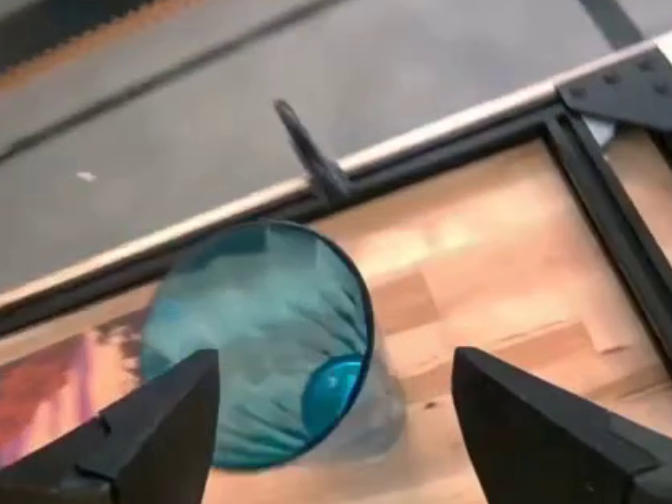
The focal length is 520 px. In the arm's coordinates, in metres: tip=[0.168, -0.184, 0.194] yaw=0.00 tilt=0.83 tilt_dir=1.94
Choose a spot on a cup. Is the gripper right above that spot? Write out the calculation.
Cup: pixel (262, 293)
Spot straight below the gripper: (452, 451)
Offset right in the image ≈ -0.060 m
Offset up in the image ≈ 0.058 m
Image right, in the arm's axes = (cos(yaw), sin(yaw)) = (cos(0.00), sin(0.00)) = (1.000, 0.000)
Image up, in the arm's axes = (-sin(yaw), cos(yaw)) = (0.000, 1.000)
Move = offset right × image right + offset up × image up = -0.060 × (1.000, 0.000) + 0.058 × (0.000, 1.000) = (-0.060, 0.058) m
New position = tip + move = (0.168, -0.184) + (-0.060, 0.058) = (0.108, -0.126) m
Distance to move = √((-0.060)² + 0.058²) = 0.083 m
Lined up (within 0.02 m)? 0.083 ≥ 0.02, so no
